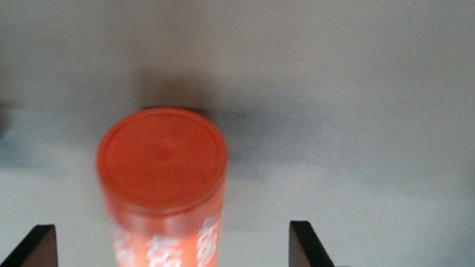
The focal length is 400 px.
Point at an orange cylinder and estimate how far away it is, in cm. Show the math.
Position in the image: (161, 161)
Endpoints: (107, 209), (221, 209)
Size in pixels = 221 − 107 = 114 px
True size ≈ 4.0 cm
Distance = focal length × true size ÷ size in pixels = 400 × 4.0 ÷ 114 = 14.0 cm
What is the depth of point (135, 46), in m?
0.137
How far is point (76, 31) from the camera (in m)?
0.133
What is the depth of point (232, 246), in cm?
22.2
